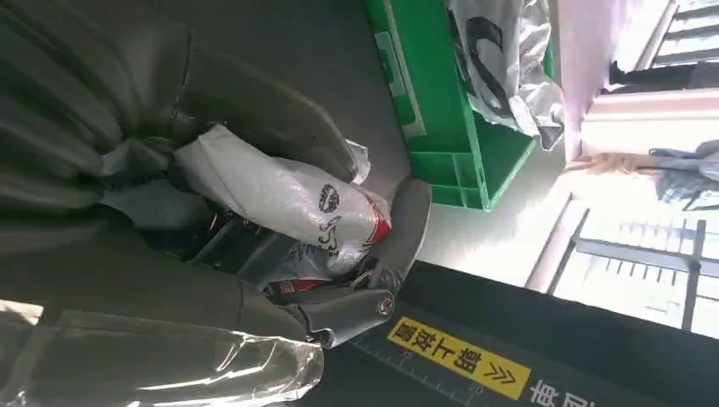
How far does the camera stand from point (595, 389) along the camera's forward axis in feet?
0.61

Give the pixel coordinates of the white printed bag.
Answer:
(280, 195)

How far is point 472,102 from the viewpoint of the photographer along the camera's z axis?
0.37 m
